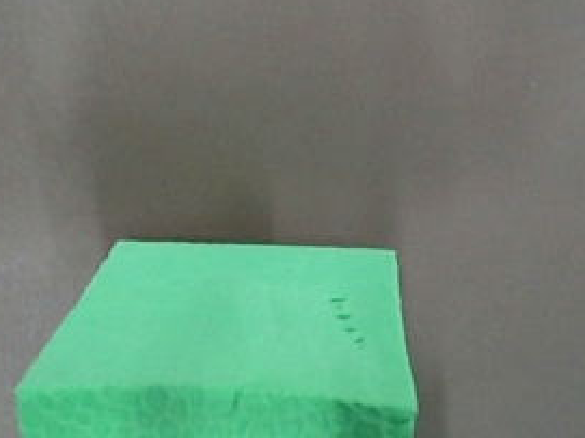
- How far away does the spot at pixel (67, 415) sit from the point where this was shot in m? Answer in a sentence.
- The picture puts the spot at pixel (67, 415) at a depth of 0.124 meters.
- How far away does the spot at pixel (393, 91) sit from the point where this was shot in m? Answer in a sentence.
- The picture puts the spot at pixel (393, 91) at a depth of 0.183 meters.
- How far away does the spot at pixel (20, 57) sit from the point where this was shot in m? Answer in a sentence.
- The picture puts the spot at pixel (20, 57) at a depth of 0.172 meters.
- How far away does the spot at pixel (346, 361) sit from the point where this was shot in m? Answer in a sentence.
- The picture puts the spot at pixel (346, 361) at a depth of 0.131 meters.
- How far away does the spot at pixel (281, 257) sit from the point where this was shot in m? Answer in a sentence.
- The picture puts the spot at pixel (281, 257) at a depth of 0.167 meters.
